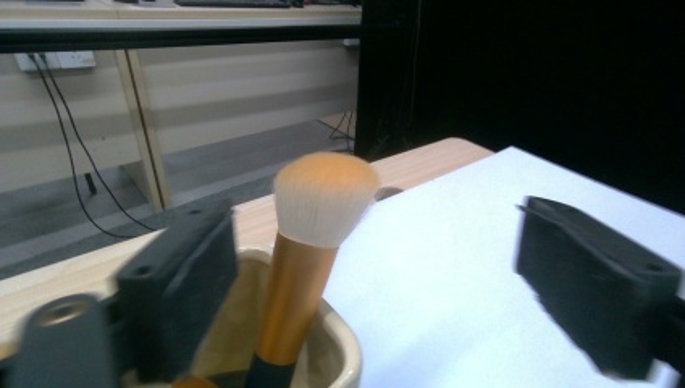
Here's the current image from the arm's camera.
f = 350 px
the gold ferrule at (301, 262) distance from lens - 12cm
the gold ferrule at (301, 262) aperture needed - 2cm
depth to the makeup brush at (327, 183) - 11cm
